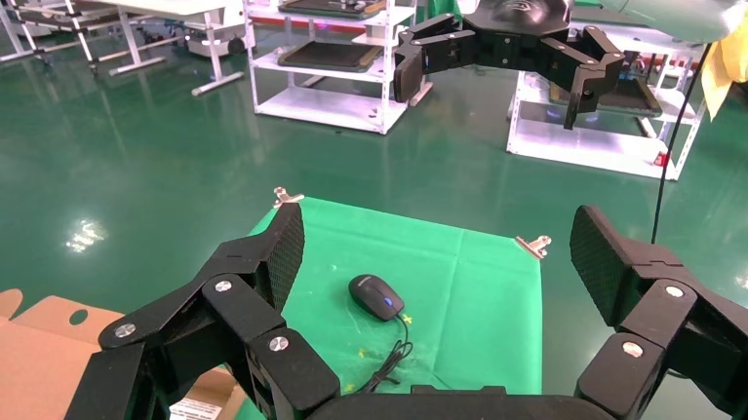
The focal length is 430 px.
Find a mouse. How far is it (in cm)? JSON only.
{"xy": [374, 295], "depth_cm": 70.8}
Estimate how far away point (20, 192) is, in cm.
192.9
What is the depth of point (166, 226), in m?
1.786
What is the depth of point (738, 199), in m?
2.091
